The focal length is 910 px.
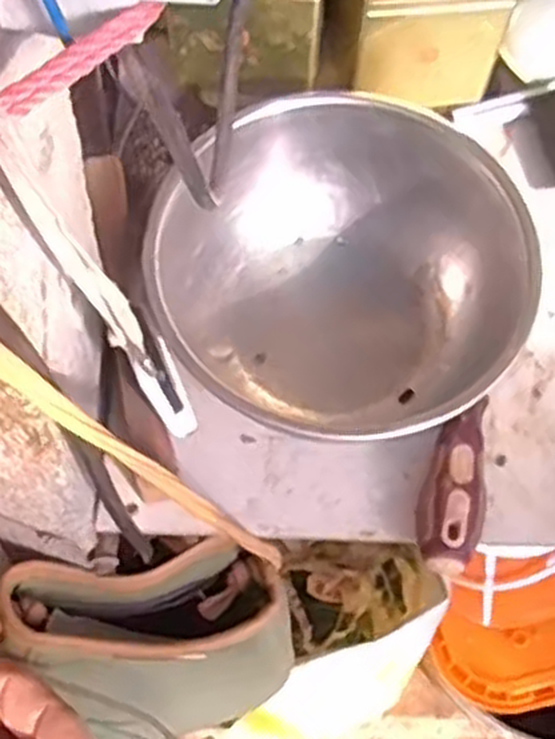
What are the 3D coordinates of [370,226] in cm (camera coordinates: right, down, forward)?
(5.6, -8.6, 54.8)

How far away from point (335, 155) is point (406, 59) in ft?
0.22

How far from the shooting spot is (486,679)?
86.6 centimetres

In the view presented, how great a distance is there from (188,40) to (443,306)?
0.21 metres

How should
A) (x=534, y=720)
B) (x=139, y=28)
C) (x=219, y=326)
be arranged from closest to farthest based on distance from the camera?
(x=139, y=28) → (x=219, y=326) → (x=534, y=720)

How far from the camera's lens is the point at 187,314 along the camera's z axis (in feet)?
1.67

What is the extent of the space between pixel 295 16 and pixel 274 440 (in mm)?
229

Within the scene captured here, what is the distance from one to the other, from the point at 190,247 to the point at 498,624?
0.54 m

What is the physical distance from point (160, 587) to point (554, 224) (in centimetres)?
32.6

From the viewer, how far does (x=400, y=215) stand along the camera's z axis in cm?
53.3

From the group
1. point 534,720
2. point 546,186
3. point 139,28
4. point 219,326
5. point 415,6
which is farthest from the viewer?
point 534,720

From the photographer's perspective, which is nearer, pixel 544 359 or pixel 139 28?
pixel 139 28

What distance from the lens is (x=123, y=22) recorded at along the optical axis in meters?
0.26

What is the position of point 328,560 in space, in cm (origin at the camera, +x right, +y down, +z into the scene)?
(4.7, 17.8, 84.2)

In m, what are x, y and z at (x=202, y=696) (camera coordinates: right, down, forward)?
(-0.049, 0.212, 0.584)

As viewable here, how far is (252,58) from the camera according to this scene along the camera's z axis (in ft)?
1.72

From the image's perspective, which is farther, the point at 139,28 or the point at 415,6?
the point at 415,6

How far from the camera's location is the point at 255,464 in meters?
0.50

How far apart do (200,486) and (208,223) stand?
0.15 meters

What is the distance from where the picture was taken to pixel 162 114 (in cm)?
32.9

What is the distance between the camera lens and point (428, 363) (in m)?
0.52

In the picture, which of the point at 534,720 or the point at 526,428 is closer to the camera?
the point at 526,428

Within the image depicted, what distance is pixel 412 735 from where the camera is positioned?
1334mm
